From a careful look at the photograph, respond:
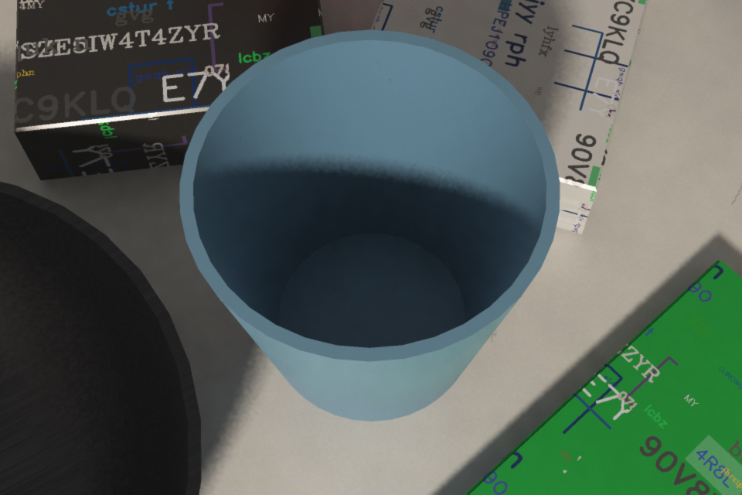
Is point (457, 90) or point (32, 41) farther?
point (32, 41)

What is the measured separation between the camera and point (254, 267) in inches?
11.35

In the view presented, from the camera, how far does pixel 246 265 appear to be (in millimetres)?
282

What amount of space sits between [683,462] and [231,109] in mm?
147

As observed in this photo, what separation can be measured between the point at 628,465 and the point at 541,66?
0.116 metres

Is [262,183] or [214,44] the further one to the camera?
[214,44]

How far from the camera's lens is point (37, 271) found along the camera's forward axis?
0.962 ft

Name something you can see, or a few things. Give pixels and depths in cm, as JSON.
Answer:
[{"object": "cup", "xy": [369, 213], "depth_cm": 31.5}]

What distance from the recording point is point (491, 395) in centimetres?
30.4

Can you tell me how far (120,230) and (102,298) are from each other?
0.047 meters

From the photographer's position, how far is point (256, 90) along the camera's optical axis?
25.9 cm

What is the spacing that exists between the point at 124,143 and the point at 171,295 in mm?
47

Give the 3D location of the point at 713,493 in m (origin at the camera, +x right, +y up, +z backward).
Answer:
(0.088, -0.063, -0.281)

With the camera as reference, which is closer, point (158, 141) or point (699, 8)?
point (158, 141)

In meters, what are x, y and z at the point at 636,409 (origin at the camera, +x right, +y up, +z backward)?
(0.071, -0.043, -0.291)

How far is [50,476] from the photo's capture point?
290 millimetres

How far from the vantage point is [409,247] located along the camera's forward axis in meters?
0.320

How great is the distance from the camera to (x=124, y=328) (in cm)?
28.2
